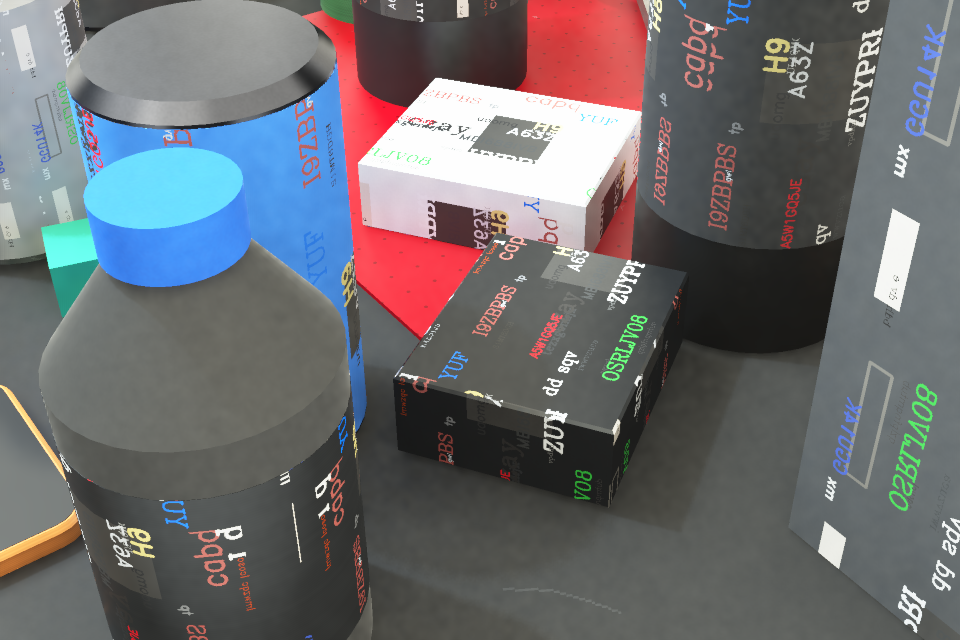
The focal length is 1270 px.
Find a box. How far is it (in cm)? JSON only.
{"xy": [500, 167], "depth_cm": 44.5}
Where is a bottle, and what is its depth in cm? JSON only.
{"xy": [206, 418], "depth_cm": 24.2}
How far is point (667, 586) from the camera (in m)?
0.330
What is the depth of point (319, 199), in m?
0.317
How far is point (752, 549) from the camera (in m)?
0.340
